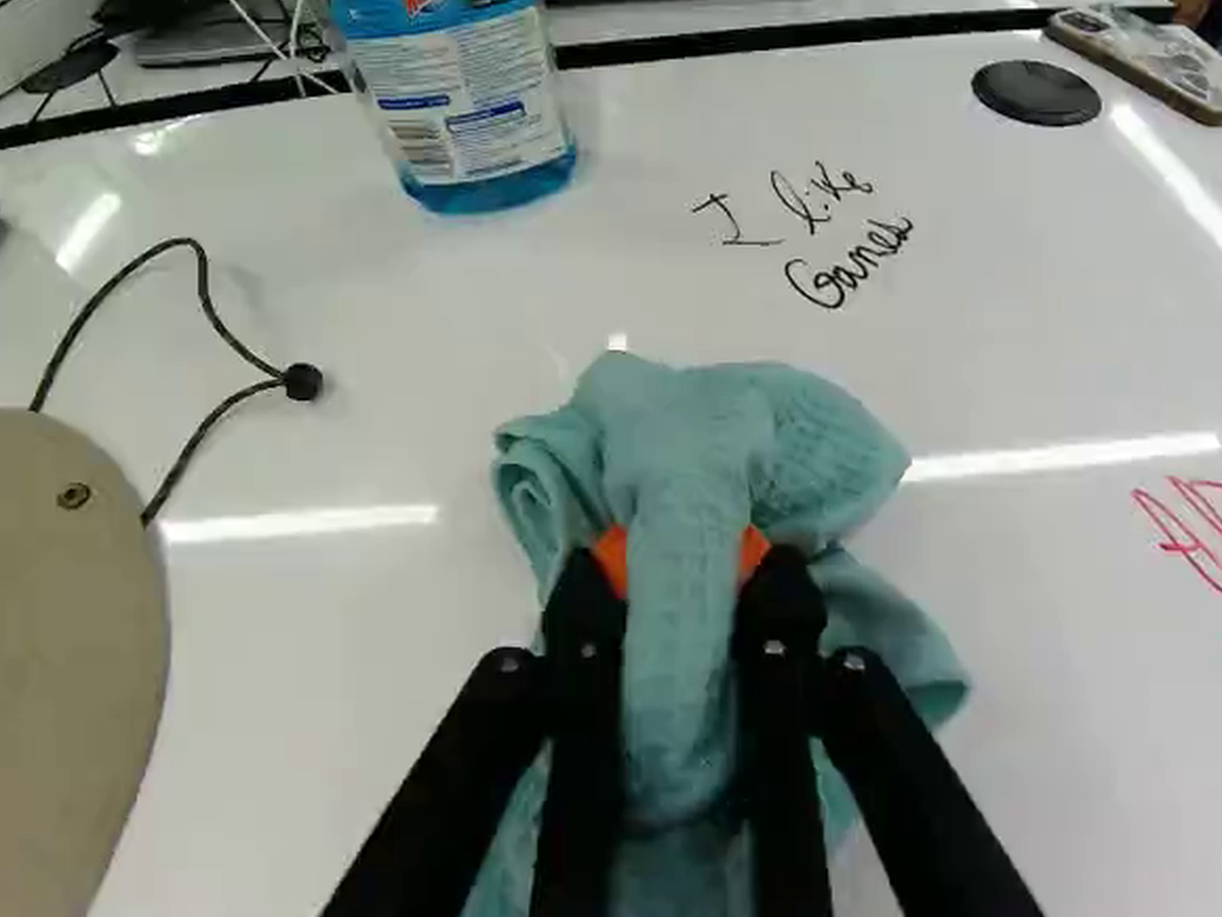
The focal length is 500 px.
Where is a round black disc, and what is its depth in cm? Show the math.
Position in the image: (1027, 91)
Endpoints: (976, 93), (1096, 93)
Apparent size = 1096 - 976 = 120 px
Real size ≈ 8.7 cm
Distance from the camera = focal length · real size / apparent size = 500 · 8.7 / 120 = 36.2 cm
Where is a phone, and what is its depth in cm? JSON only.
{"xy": [1168, 62], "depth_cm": 36.2}
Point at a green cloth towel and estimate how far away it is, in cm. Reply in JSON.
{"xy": [681, 456], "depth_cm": 14.2}
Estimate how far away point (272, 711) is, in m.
0.169
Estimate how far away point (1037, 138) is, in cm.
33.5
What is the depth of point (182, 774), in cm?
15.8
